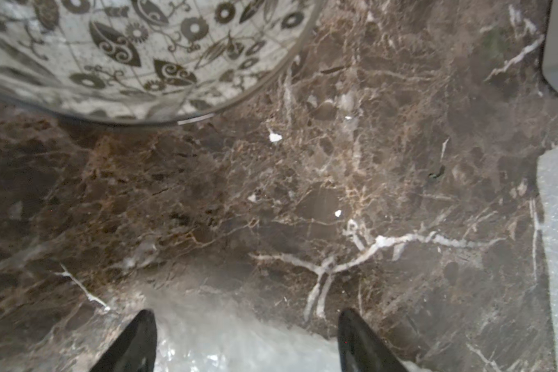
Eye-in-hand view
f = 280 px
Report the leaf-patterned bowl seen at [110, 16]'s offset above or below the gripper's aim line in the gripper's frame. In centimetres, please. Use a full sentence.
For the arm to point straight at the leaf-patterned bowl seen at [110, 16], its up/down shift in the gripper's own frame is 8.9 cm up.
to reach the leaf-patterned bowl seen at [110, 16] do the jaws go right? Reply YES or NO.
NO
From the tips of the fingers, how far forward along the approach axis is the leaf-patterned bowl seen at [110, 16]? In centimetres, please. Use a full sentence.
The forward distance from the fingertips along the gripper's axis to the leaf-patterned bowl seen at [110, 16] is 5.3 cm.
